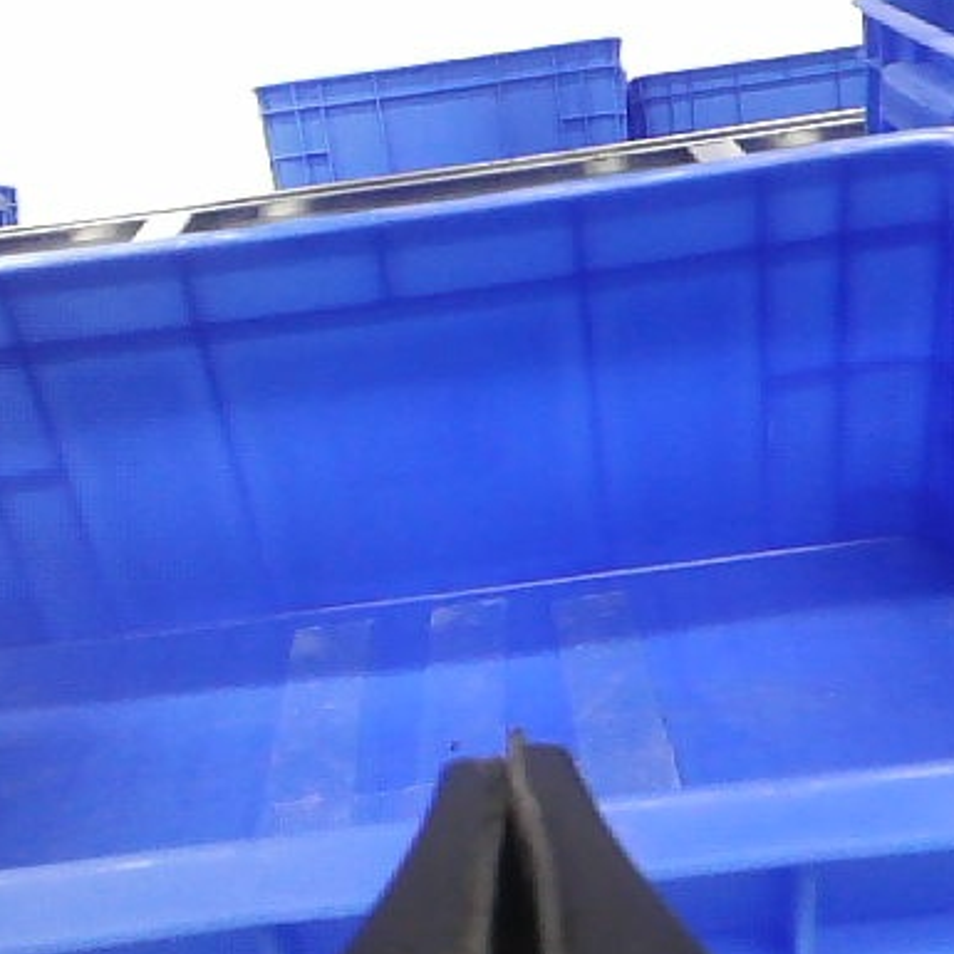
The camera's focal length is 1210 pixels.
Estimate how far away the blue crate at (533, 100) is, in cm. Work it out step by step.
Real size ≈ 39.2 cm
Edge pixels: (266, 138), (622, 88)
Size in the image = √((622 - 266)² + (138 - 88)²) = 359 px
Distance = focal length × real size / size in the image = 1210 × 39.2 / 359 = 132.1 cm
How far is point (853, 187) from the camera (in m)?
0.42
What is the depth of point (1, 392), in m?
0.44
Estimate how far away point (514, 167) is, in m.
1.04
